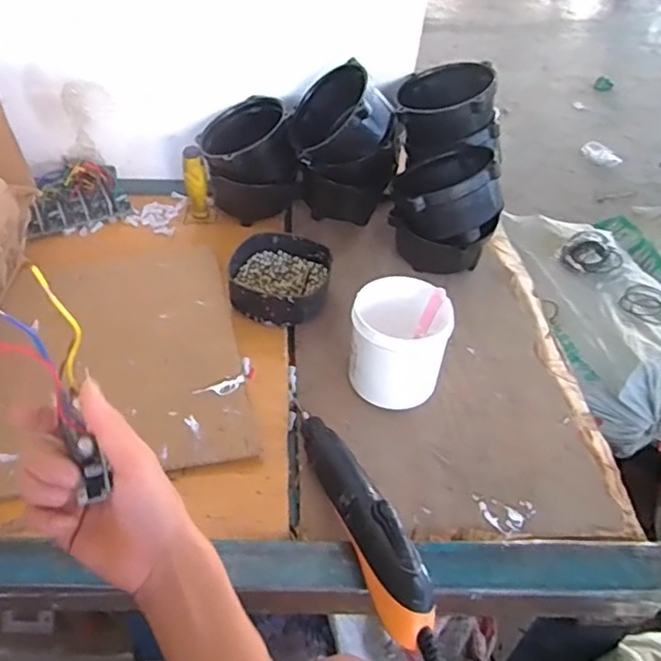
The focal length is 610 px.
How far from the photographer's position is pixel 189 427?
0.592 meters

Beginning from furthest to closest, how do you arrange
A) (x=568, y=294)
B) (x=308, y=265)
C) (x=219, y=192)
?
1. (x=568, y=294)
2. (x=219, y=192)
3. (x=308, y=265)

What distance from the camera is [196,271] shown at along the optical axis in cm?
77.4

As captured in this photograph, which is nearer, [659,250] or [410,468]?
[410,468]

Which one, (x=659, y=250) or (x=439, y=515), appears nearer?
(x=439, y=515)

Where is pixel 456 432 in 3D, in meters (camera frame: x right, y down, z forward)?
(0.122, 0.103, 0.632)

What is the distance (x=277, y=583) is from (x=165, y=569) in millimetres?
150

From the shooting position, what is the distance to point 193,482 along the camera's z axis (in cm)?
56.6

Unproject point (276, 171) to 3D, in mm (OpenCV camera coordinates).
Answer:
(-81, -222, 843)

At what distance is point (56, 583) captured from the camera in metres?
0.492

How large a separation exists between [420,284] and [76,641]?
29.38 inches

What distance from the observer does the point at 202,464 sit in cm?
57.0

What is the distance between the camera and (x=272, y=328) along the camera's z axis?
2.360 feet

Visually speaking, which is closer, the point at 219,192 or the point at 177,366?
the point at 177,366

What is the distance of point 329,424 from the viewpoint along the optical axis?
0.646 m

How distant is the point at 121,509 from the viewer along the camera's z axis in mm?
370

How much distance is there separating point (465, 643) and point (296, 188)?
2.616ft

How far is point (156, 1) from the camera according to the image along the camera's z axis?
0.819 meters

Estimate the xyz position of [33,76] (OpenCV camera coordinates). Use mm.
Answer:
(-428, -363, 824)

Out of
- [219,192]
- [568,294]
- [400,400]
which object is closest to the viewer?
[400,400]

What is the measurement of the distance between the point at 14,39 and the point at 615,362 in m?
1.282

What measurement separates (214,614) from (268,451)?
232 mm

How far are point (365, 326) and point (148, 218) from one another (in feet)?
1.412
